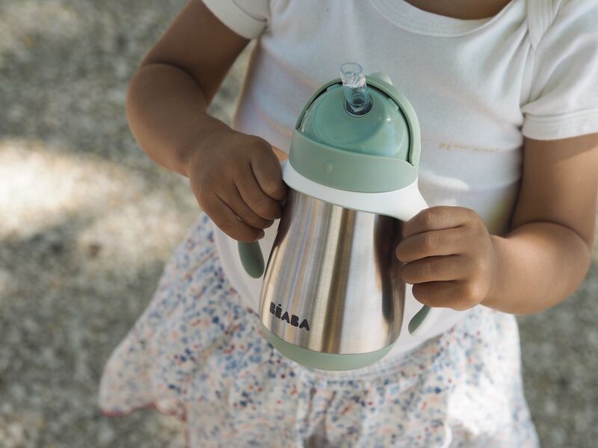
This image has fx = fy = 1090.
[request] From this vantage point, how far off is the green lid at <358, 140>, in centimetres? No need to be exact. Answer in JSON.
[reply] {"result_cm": 58}
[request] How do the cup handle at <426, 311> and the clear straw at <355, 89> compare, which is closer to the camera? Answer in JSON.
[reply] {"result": "clear straw"}
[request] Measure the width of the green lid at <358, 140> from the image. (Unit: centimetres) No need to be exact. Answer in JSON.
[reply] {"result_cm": 7}
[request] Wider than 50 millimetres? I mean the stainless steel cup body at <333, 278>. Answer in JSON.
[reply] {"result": true}
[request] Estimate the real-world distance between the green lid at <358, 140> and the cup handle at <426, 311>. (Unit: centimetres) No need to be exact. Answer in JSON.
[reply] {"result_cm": 14}
